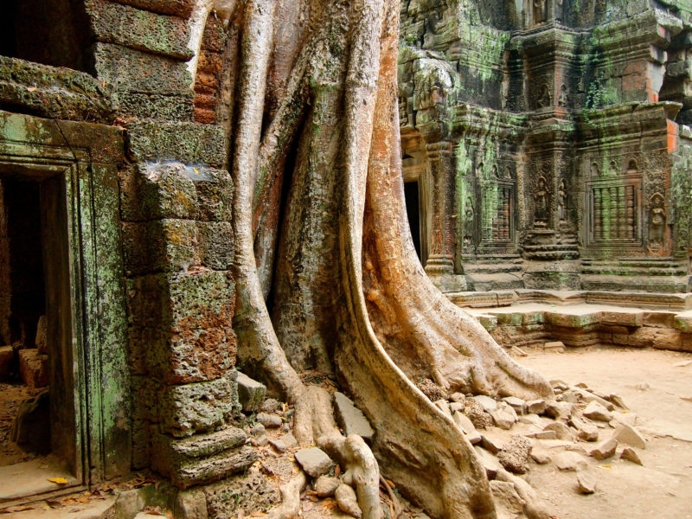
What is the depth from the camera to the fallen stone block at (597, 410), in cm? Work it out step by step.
Edges: (586, 405), (609, 421)
True size across the line of sight ≈ 19.4 cm
Size in the image = √((609 - 586)² + (421 - 405)²) = 28 px
Focal length ≈ 570 px
Depth = focal length × true size / size in the image = 570 × 19.4 / 28 = 394.9 cm
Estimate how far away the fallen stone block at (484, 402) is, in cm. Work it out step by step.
Edges: (469, 398), (497, 408)
True size across the line of sight ≈ 19.6 cm
Size in the image = √((497 - 469)² + (408 - 398)²) = 30 px
Depth = focal length × true size / size in the image = 570 × 19.6 / 30 = 372.4 cm
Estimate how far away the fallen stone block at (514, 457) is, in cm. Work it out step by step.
Edges: (516, 435), (516, 473)
True size across the line of sight ≈ 21.4 cm
Size in the image = 473 - 435 = 38 px
Depth = focal length × true size / size in the image = 570 × 21.4 / 38 = 321.0 cm
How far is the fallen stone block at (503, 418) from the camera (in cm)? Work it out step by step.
Edges: (492, 419), (516, 419)
True size across the line of sight ≈ 15.1 cm
Size in the image = 516 - 492 = 24 px
Depth = focal length × true size / size in the image = 570 × 15.1 / 24 = 358.6 cm
